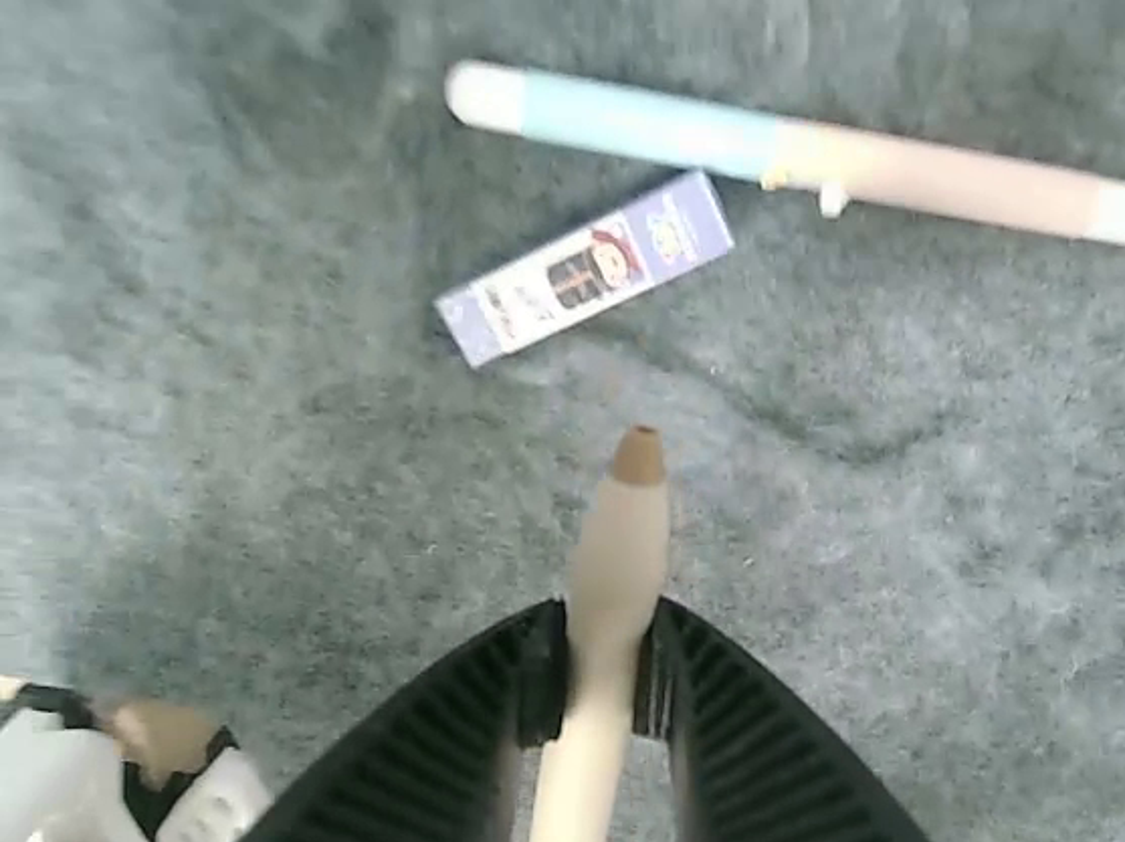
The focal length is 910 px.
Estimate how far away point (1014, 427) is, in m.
0.21
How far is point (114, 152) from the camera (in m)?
0.18
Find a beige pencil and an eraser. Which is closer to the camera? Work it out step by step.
Beige pencil: at (621, 552), depth ≈ 12.0 cm
Eraser: at (667, 233), depth ≈ 18.5 cm
Depths: 12.0 < 18.5
Answer: beige pencil
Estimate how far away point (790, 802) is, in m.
0.10
